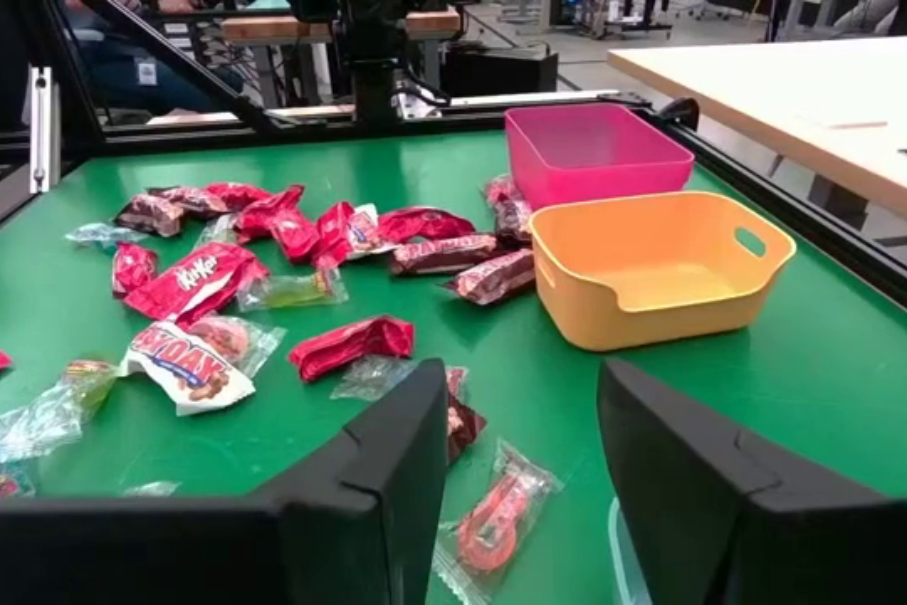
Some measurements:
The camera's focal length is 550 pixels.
Is the orange tray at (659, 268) right of the gripper or left of it?

Right

If the hand keeps moving straight where it points, how far until the fingertips are level with the orange tray in meters?

0.302 meters

